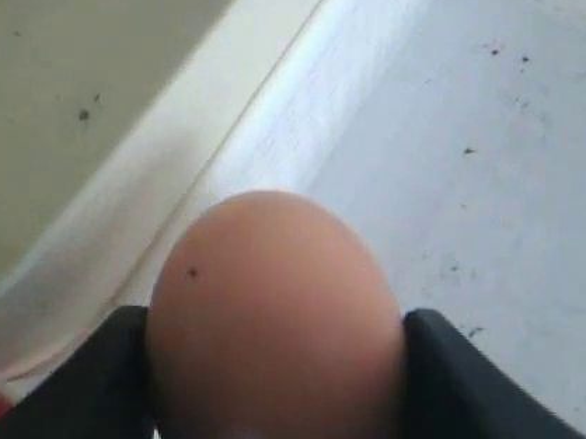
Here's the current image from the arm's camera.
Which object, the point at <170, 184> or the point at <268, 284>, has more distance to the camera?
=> The point at <170, 184>.
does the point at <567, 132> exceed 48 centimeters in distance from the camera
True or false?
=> False.
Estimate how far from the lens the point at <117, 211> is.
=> About 11.3 centimeters.
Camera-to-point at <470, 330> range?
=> About 22.7 centimeters.
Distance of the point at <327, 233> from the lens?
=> About 10.9 centimeters.
